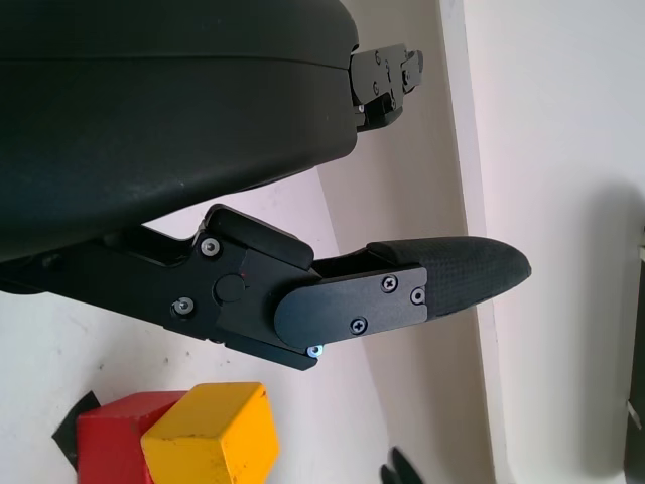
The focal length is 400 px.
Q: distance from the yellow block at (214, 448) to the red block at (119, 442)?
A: about 0.054 m
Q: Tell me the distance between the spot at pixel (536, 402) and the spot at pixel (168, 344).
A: about 0.826 m
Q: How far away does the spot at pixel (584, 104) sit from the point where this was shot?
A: about 0.592 m
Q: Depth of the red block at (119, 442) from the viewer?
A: about 0.190 m
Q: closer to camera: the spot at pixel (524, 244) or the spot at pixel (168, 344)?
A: the spot at pixel (168, 344)
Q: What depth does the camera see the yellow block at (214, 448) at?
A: about 0.173 m
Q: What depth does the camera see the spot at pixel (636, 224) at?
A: about 0.649 m
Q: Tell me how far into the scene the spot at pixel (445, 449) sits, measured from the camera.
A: about 0.894 m
